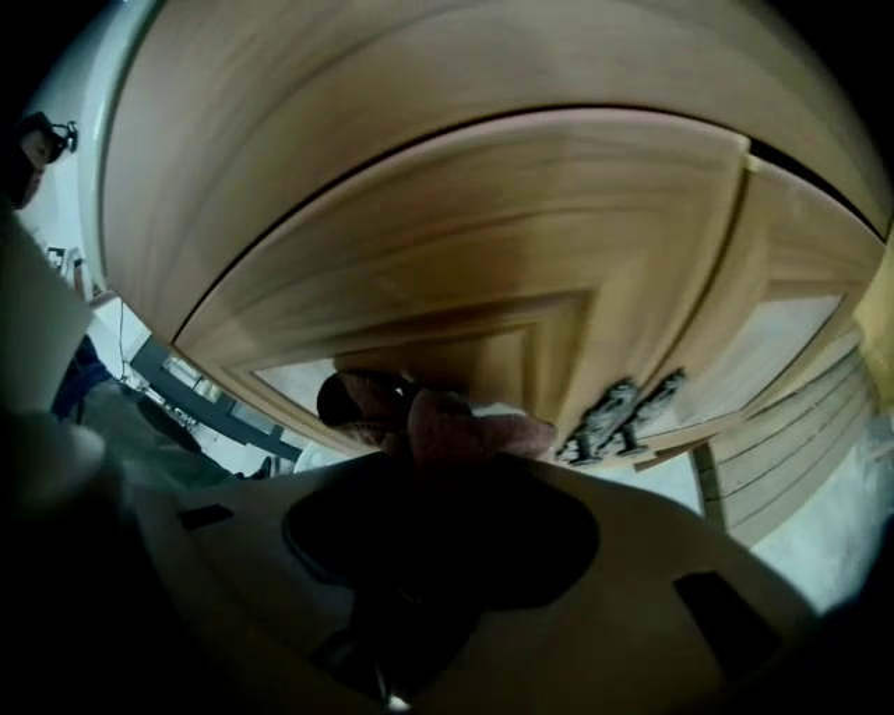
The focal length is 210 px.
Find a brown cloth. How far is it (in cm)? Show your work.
Location: (429, 428)
Edges: (420, 469), (443, 393)
Size in the image = sqrt((443 - 420)^2 + (469 - 393)^2) = 79 px
Actual size ≈ 3.7 cm
Depth = focal length * actual size / size in the image = 210 * 3.7 / 79 = 9.8 cm
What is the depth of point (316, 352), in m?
0.081
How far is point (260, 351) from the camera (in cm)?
8.4
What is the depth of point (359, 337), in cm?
7.1
